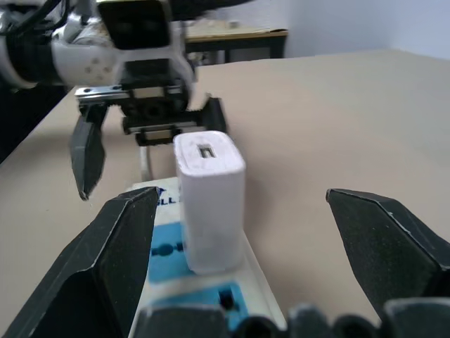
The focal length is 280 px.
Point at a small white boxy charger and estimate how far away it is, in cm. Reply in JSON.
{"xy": [209, 161], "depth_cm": 11.1}
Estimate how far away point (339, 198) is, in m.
0.095
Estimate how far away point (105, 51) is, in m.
0.257
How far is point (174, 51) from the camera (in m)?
0.199
